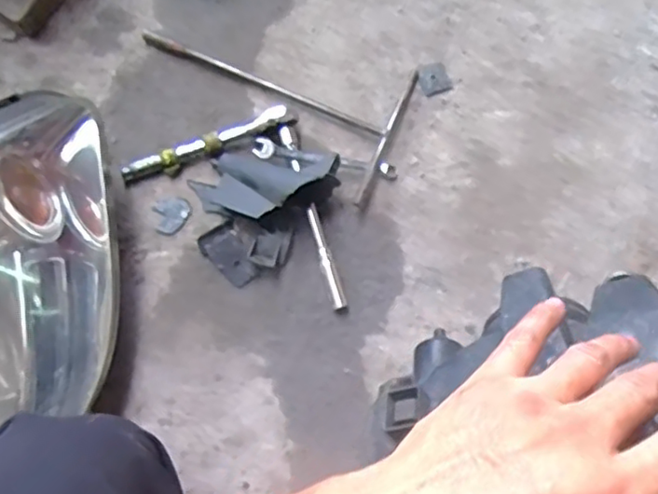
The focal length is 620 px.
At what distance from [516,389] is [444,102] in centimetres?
49.5

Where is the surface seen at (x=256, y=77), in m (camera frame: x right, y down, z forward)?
(-0.079, -0.184, 0.677)

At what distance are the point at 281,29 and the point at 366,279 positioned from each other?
30.5 centimetres

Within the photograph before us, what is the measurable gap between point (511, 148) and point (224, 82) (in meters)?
0.328

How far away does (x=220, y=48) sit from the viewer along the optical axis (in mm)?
693

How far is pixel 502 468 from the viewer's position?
0.243 metres

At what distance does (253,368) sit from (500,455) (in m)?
0.402

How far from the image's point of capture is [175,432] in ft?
1.965

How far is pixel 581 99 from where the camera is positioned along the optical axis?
721mm

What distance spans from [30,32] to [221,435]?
0.483 metres

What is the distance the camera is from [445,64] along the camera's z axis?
719mm

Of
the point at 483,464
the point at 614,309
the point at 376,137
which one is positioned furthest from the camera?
the point at 376,137

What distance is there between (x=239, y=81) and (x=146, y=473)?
17.35 inches

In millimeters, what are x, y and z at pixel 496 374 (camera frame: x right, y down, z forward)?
(75, 57, 280)

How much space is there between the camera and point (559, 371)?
276 millimetres

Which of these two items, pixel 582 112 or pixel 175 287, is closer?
pixel 175 287

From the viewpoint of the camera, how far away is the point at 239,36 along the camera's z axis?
0.701 meters

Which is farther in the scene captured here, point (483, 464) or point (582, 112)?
point (582, 112)

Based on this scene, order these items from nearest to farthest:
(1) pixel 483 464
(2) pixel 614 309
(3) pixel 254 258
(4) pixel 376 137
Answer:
1. (1) pixel 483 464
2. (2) pixel 614 309
3. (3) pixel 254 258
4. (4) pixel 376 137

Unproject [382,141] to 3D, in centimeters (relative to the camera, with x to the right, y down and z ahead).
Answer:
(5.9, -11.6, 68.1)

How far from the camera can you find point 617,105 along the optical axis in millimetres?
723

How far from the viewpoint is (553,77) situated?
72.7cm
